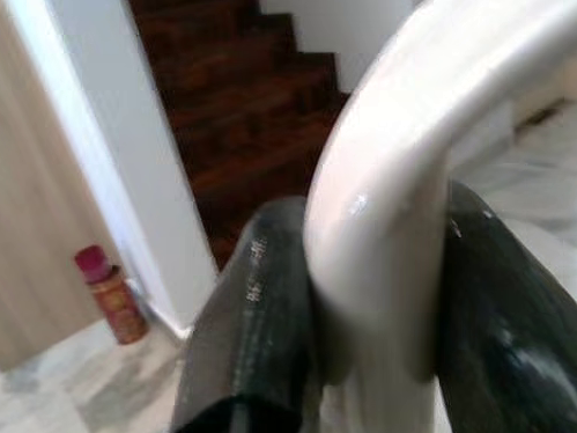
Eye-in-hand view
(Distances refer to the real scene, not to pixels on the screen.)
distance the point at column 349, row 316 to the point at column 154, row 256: 1.120 meters.
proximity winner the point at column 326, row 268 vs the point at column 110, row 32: The point at column 326, row 268.
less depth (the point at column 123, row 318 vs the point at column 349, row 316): The point at column 349, row 316.
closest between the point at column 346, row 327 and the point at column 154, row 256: The point at column 346, row 327.
